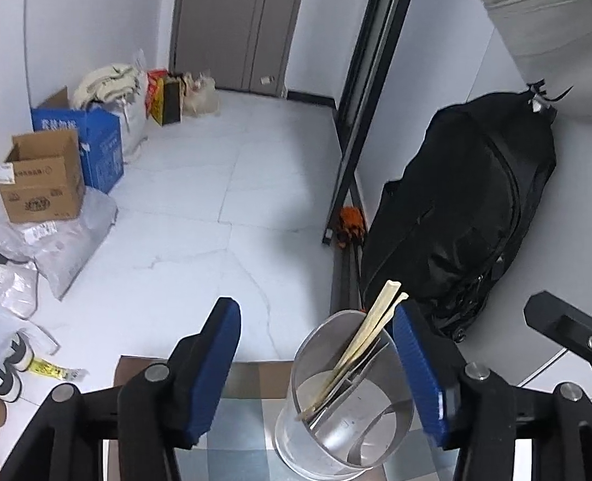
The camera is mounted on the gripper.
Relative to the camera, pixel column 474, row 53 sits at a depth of 23.1 in.
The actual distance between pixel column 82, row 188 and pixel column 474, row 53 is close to 46.3 in.
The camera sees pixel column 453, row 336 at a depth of 18.7 in.
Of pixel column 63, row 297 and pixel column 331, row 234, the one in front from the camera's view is pixel column 63, row 297.
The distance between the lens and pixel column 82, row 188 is 36.8 in.
